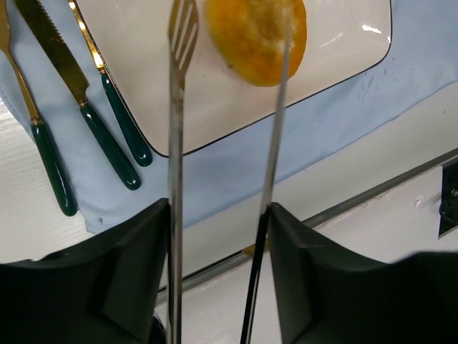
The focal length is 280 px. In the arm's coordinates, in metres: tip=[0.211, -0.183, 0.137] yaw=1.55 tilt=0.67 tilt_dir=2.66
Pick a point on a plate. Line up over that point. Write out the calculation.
Plate: pixel (348, 39)
Where the gripper would land: (181, 160)
Error right in the image ≈ 0.157 m
Error up in the image ≈ 0.105 m
Image right, in the arm's axes = (cos(yaw), sin(yaw)) = (cos(1.55), sin(1.55)) = (0.021, 1.000)
Image up, in the arm's axes = (-sin(yaw), cos(yaw)) = (-1.000, 0.021)
Move = error right · image right + error up · image up = 0.157 · (0.021, 1.000) + 0.105 · (-1.000, 0.021) = (-0.102, 0.159) m
Target = tip + move = (0.211, -0.183) + (-0.102, 0.159) = (0.109, -0.024) m
Distance to move = √((-0.102)² + 0.159²) = 0.189 m
Lined up to begin with (within 0.02 m)? 0.189 ≥ 0.02, so no
